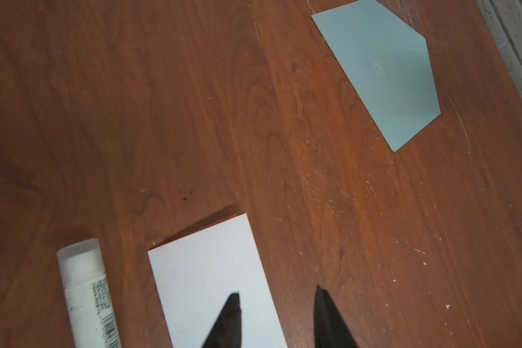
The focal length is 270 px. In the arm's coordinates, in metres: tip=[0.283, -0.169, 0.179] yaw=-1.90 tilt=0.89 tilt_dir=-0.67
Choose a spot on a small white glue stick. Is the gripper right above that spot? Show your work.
Small white glue stick: at (81, 264)
Where the gripper would land: (204, 276)
Offset right in the picture ≈ -0.089 m
Offset up in the picture ≈ 0.011 m
Picture right, in the arm's axes = (cos(yaw), sin(yaw)) = (cos(-1.90), sin(-1.90)) = (-0.323, -0.946)
Picture up, in the arm's axes = (-sin(yaw), cos(yaw)) = (0.946, -0.323)
Move = offset right × picture right + offset up × picture up = -0.089 × (-0.323, -0.946) + 0.011 × (0.946, -0.323) = (0.039, 0.081) m
Goal = tip + move = (0.283, -0.169) + (0.039, 0.081) = (0.322, -0.088) m
Distance to move = √(0.039² + 0.081²) = 0.090 m
Lined up (within 0.02 m)? 0.090 ≥ 0.02, so no
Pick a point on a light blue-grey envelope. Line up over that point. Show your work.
Light blue-grey envelope: at (379, 50)
Where the gripper would land: (204, 276)
Offset right in the picture ≈ 0.248 m
Offset up in the picture ≈ 0.302 m
Picture right, in the arm's axes = (cos(yaw), sin(yaw)) = (cos(-1.90), sin(-1.90)) = (-0.323, -0.946)
Picture up, in the arm's axes = (-sin(yaw), cos(yaw)) = (0.946, -0.323)
Move = offset right × picture right + offset up × picture up = 0.248 × (-0.323, -0.946) + 0.302 × (0.946, -0.323) = (0.206, -0.332) m
Goal = tip + move = (0.283, -0.169) + (0.206, -0.332) = (0.489, -0.501) m
Distance to move = √(0.206² + (-0.332)²) = 0.391 m
Lined up before the move (within 0.02 m)? 0.391 ≥ 0.02, so no
